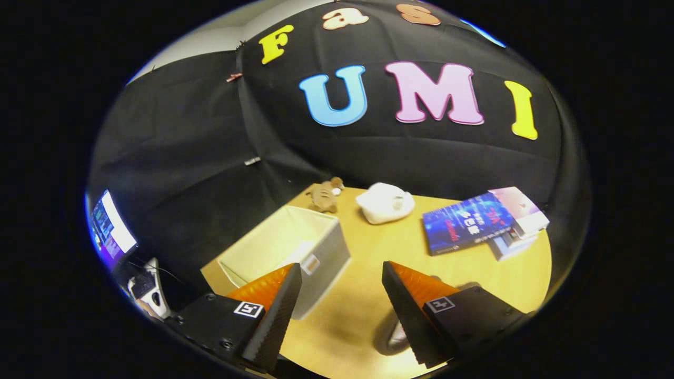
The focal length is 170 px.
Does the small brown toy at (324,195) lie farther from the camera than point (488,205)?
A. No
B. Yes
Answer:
B. Yes
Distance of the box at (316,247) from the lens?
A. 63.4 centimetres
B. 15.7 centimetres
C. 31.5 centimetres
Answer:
C. 31.5 centimetres
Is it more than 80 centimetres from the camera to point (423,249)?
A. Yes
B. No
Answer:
B. No
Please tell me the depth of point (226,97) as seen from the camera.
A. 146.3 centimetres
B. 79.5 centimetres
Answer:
B. 79.5 centimetres
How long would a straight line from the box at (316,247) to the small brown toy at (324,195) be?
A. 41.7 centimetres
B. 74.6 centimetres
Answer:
A. 41.7 centimetres
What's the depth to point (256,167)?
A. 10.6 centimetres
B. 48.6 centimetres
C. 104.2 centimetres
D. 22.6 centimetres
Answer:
C. 104.2 centimetres
